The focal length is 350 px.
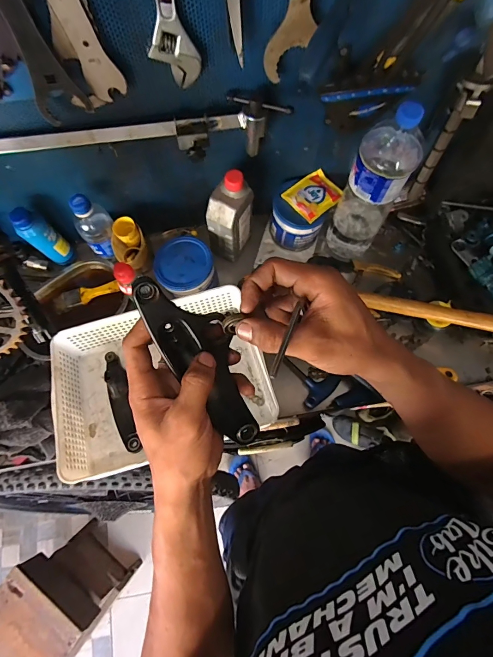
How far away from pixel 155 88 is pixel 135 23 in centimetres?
6.8

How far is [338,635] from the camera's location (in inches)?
8.56

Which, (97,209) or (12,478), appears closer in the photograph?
(97,209)

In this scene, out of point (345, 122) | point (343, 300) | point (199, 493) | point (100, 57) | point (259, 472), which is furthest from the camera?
point (259, 472)

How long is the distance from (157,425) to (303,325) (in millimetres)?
138

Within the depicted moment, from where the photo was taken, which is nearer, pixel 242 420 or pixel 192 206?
pixel 242 420

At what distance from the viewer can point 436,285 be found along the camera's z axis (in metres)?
0.675

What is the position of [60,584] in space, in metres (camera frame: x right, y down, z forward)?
(-0.523, 0.721, 0.976)

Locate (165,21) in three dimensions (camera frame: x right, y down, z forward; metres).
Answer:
(-0.090, -0.341, 0.385)

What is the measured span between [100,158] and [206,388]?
43.0cm

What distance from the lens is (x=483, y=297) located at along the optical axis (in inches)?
23.74

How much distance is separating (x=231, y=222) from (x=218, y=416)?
0.372 m

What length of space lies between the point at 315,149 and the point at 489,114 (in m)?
0.254

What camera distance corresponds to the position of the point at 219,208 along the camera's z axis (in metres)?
0.571

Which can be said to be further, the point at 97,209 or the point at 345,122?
the point at 97,209

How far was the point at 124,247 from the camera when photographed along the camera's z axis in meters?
0.656

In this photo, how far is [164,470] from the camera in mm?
270

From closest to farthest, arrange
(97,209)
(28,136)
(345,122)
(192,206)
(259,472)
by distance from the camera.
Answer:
(28,136) < (345,122) < (97,209) < (192,206) < (259,472)

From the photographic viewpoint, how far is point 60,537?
1321 mm

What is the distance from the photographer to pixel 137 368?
0.286 meters

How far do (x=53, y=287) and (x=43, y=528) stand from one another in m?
1.126

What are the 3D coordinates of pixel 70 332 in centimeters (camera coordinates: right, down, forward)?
(-30.3, 0.8, 59.6)

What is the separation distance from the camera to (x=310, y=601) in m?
0.255
